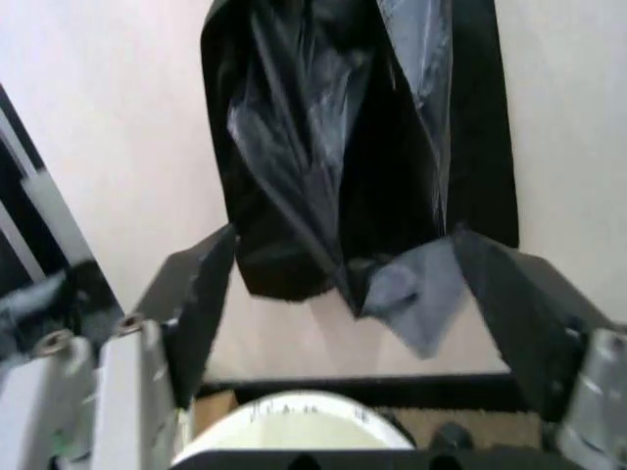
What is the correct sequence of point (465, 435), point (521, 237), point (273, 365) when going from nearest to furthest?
point (521, 237) < point (465, 435) < point (273, 365)

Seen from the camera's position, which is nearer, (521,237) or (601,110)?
(601,110)

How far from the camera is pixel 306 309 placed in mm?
553

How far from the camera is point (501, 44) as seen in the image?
0.32 meters

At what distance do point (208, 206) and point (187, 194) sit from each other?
0.04 meters

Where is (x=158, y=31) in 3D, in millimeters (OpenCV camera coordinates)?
(-209, -212, 435)

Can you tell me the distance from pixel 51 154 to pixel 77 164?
0.06 metres

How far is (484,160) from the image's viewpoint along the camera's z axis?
1.110 ft

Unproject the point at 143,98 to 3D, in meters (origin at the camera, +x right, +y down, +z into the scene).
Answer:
(-0.255, -0.158, 0.483)

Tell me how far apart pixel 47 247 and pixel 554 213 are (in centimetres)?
117.2

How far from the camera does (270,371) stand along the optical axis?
660mm

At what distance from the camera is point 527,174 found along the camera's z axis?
1.179ft

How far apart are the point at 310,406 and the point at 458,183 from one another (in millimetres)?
242

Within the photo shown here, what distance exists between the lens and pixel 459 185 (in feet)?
1.17

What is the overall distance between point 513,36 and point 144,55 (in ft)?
1.53

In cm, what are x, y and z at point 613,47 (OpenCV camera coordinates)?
(28.4, -13.2, 29.4)

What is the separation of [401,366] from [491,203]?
287 millimetres

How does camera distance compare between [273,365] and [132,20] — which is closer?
[132,20]

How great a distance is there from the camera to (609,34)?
0.29 metres

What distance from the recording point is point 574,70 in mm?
310

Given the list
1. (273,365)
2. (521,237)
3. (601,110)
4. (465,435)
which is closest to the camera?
(601,110)

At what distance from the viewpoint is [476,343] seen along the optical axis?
0.48 meters

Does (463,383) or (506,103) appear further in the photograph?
(463,383)
